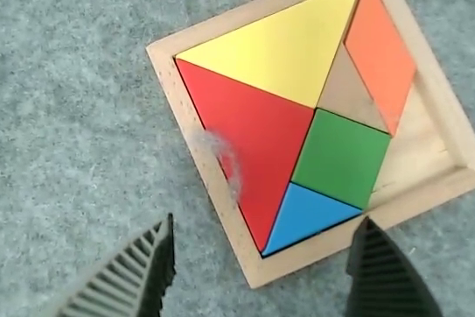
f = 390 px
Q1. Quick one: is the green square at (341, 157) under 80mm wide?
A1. Yes

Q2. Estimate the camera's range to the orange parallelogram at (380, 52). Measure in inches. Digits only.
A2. 7.2

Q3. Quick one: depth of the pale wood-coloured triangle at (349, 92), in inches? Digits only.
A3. 7.2

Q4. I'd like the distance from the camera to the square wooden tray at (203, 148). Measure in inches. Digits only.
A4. 7.0

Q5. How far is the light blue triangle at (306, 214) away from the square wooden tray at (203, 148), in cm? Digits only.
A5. 5.4

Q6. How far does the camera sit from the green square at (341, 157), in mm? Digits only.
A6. 176

